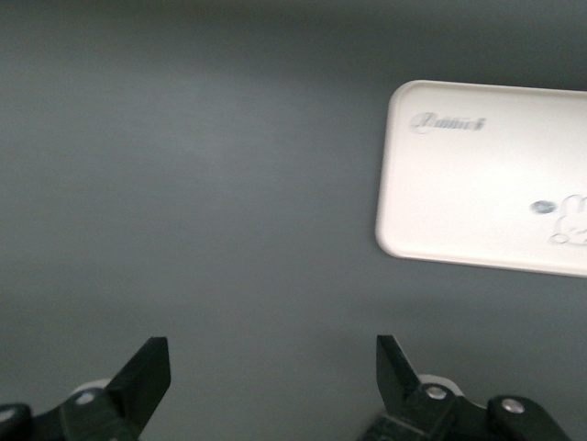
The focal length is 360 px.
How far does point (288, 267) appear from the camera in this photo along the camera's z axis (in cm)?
47.1

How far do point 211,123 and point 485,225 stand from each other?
37.5 centimetres

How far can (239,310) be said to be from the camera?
1.575ft

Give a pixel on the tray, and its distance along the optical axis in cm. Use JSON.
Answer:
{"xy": [476, 192], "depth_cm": 44.0}

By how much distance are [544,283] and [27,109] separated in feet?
2.386

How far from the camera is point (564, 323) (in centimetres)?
44.3

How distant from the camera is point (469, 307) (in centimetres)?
45.3

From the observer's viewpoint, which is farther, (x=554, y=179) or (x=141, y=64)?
(x=141, y=64)

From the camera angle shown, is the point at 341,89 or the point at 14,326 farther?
the point at 14,326

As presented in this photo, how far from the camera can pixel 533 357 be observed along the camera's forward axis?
449 millimetres

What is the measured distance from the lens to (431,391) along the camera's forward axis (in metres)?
0.105

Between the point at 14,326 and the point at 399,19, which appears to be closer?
the point at 399,19

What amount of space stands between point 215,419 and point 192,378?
6.5 centimetres

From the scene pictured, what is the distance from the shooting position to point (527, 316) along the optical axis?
447 mm

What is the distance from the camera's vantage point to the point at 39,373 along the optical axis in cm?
51.3

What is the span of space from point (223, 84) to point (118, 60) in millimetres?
150

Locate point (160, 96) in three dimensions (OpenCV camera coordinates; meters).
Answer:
(-0.183, -0.172, 0.474)

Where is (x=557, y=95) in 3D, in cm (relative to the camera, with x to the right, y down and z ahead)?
(31.5, -15.6, 42.6)
